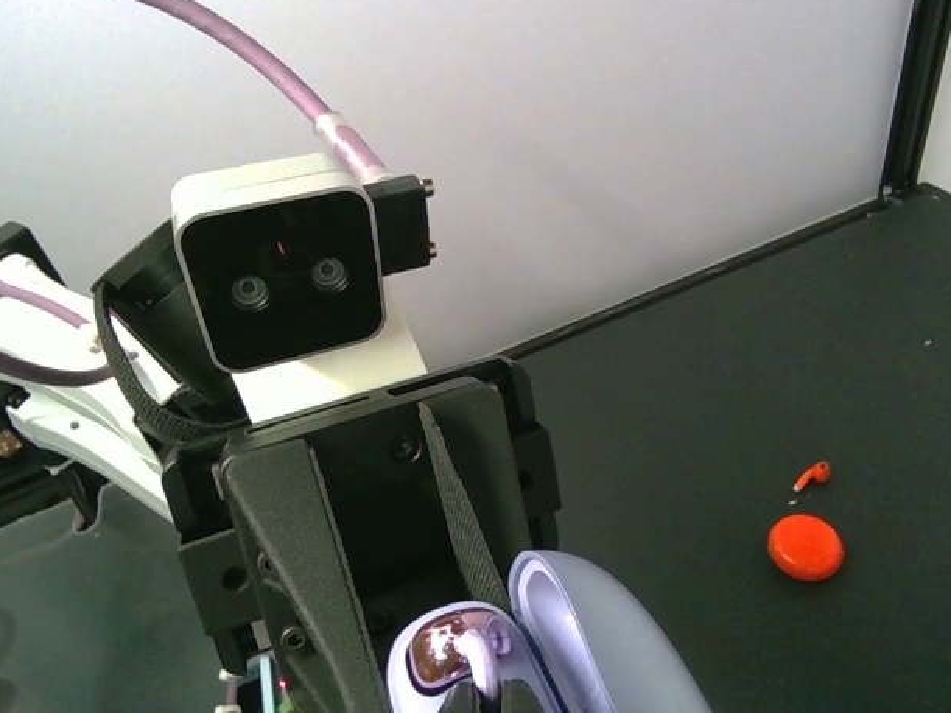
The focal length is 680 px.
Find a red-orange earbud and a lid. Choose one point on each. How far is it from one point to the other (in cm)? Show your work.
Red-orange earbud: at (817, 472), depth ≈ 54.1 cm
Lid: at (615, 667), depth ≈ 10.6 cm
Offset in the image plane ≈ 26.1 cm
Depth offset = 54.1 - 10.6 = 43.5 cm
Straight-line distance = √(offset in the image plane² + depth offset²) = √(26.1² + 43.5²) = 50.7 cm
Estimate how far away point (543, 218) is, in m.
0.73
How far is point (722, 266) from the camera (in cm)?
80.1
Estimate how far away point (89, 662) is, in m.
0.56
